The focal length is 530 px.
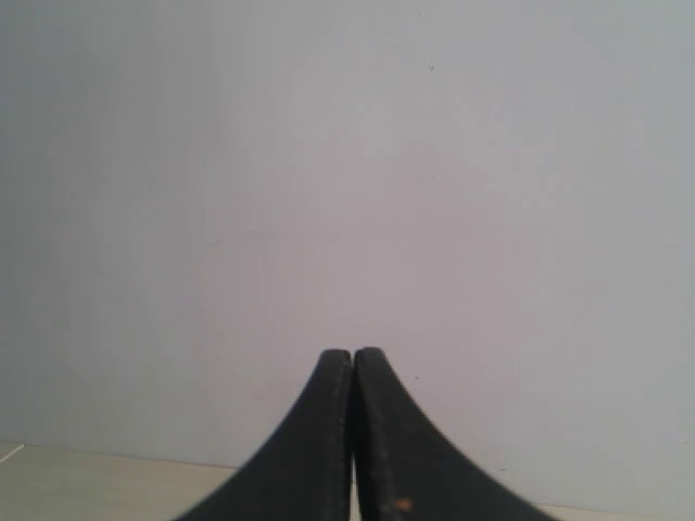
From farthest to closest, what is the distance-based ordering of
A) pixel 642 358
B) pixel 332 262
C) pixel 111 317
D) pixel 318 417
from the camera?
pixel 111 317 > pixel 332 262 > pixel 642 358 > pixel 318 417

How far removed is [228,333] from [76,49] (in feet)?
1.38

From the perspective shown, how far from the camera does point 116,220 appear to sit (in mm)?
755

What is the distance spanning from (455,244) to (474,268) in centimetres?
3.4

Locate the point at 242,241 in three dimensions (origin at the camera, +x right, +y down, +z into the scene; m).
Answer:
(-0.133, 0.002, 0.693)

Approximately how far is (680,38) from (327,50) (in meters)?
0.33

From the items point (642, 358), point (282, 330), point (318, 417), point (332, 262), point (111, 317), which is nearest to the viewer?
point (318, 417)

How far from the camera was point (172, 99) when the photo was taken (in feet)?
2.18

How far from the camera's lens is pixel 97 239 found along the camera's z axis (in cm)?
77.9

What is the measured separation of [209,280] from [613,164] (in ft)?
1.67

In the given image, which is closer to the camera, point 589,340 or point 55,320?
point 589,340

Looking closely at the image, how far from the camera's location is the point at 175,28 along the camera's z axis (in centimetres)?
63.5

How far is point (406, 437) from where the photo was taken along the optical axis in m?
0.08

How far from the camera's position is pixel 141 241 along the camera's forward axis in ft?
2.46

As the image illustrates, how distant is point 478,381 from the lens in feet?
2.09

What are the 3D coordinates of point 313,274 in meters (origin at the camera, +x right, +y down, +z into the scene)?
(-0.041, 0.043, 0.672)

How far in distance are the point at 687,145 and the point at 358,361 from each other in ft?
1.67

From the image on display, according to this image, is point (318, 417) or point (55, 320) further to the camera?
point (55, 320)

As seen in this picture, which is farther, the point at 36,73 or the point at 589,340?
the point at 36,73

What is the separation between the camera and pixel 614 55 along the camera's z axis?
1.622ft

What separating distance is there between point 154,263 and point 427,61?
0.46 meters

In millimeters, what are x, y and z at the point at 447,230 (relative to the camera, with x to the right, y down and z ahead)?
(114, -10, 595)

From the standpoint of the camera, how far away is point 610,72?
0.50m
